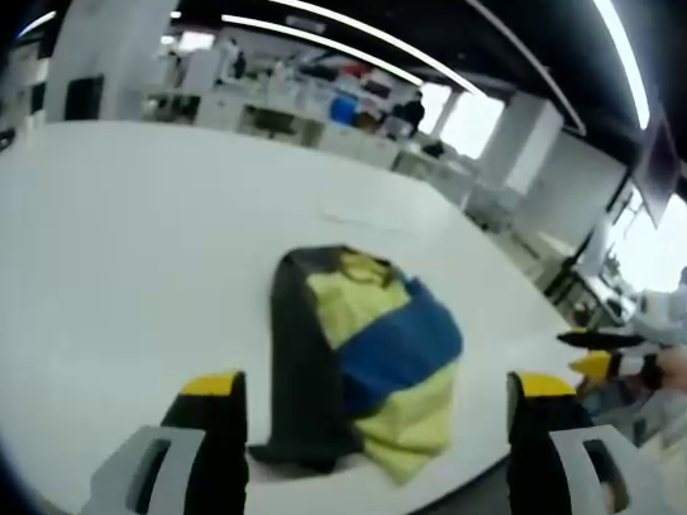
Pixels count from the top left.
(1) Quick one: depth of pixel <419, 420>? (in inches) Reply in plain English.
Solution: Looking through the camera, pixel <419, 420> is about 10.3in away.
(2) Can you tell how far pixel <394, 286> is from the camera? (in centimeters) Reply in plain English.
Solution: Looking through the camera, pixel <394, 286> is about 47.5cm away.
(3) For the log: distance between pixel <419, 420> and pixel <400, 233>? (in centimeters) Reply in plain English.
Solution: The direct distance between pixel <419, 420> and pixel <400, 233> works out to 51.2cm.
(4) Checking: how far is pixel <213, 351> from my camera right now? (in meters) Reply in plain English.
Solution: The z-distance from the camera to pixel <213, 351> is 0.267m.
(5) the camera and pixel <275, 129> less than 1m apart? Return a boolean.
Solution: false
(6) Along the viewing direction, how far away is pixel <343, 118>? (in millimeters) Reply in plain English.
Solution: From where the picture was taken, pixel <343, 118> is about 2332mm away.
